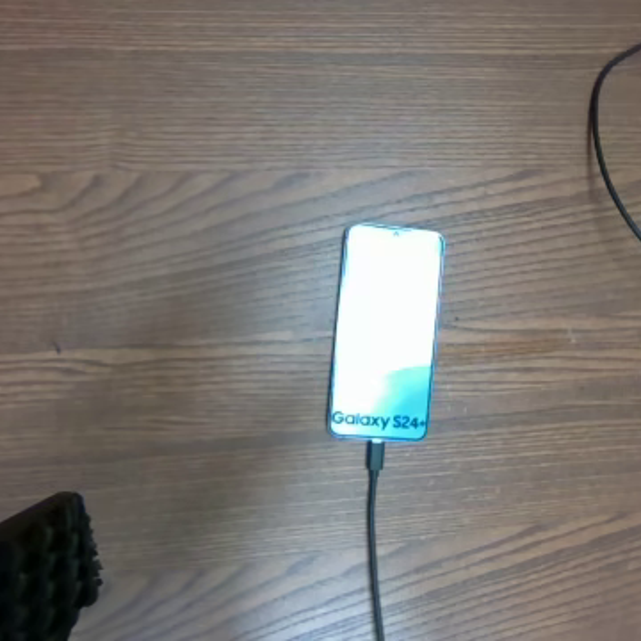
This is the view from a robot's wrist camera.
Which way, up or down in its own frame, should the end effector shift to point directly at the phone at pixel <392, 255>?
down
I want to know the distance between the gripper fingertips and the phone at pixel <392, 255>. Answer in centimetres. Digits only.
35.0
